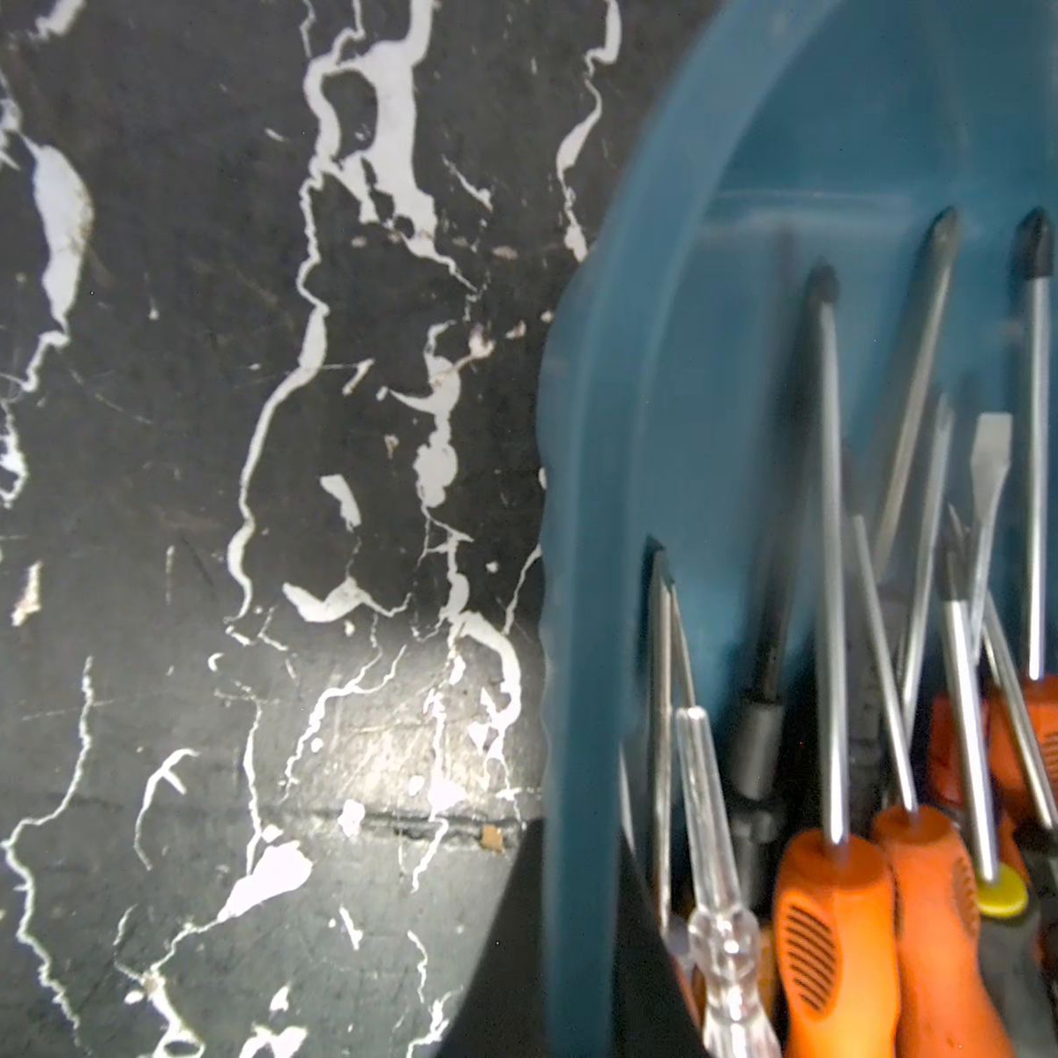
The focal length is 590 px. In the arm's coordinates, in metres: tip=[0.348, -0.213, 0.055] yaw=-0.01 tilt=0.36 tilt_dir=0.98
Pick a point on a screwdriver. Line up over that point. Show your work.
Screwdriver: pixel (836, 942)
Where the gripper would land: (546, 718)
Error right in the image ≈ 0.052 m
Error up in the image ≈ -0.030 m
Image right, in the arm's axes = (cos(yaw), sin(yaw)) = (cos(-0.01), sin(-0.01)) = (1.000, -0.010)
Image up, in the arm's axes = (-sin(yaw), cos(yaw)) = (0.010, 1.000)
Move = error right * image right + error up * image up = 0.052 * (1.000, -0.010) + (-0.030) * (0.010, 1.000) = (0.052, -0.031) m
New position = tip + move = (0.348, -0.213) + (0.052, -0.031) = (0.400, -0.244) m
Distance to move = sqrt(0.052^2 + (-0.031)^2) = 0.061 m
Already lined up (within 0.02 m)? 0.061 >= 0.02, so no
